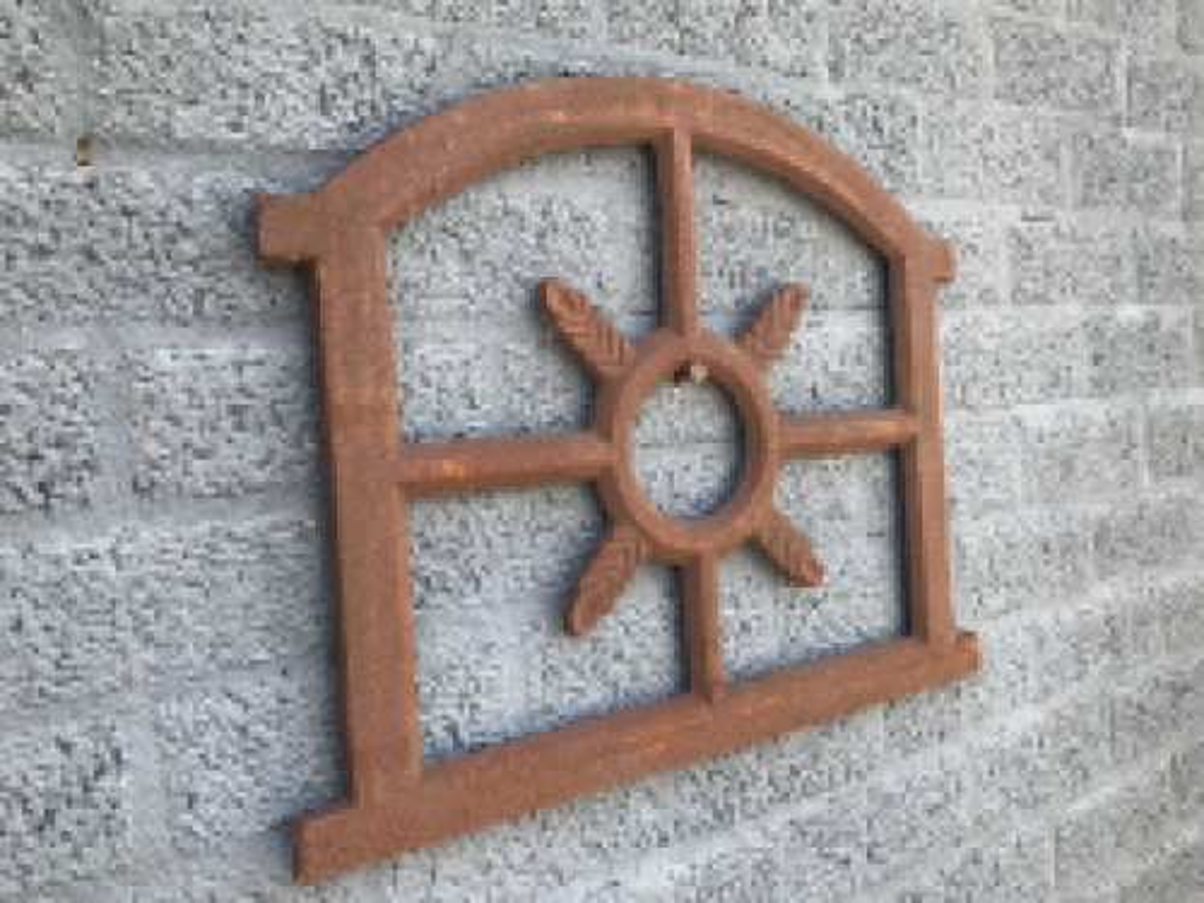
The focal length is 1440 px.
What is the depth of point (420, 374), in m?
0.92
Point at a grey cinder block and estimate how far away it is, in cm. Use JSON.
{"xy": [225, 593], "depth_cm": 85.0}
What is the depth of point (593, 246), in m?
1.00
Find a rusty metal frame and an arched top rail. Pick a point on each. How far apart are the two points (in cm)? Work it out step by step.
Rusty metal frame: pixel (595, 453), depth: about 96.3 cm
Arched top rail: pixel (571, 128), depth: about 95.9 cm
Offset across the image: about 21.7 cm
Depth offset = 96.3 - 95.9 = 0.4 cm
Distance = sqrt(offset across the image^2 + depth offset^2) = sqrt(21.7^2 + 0.4^2) = 21.7 cm
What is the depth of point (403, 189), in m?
0.89
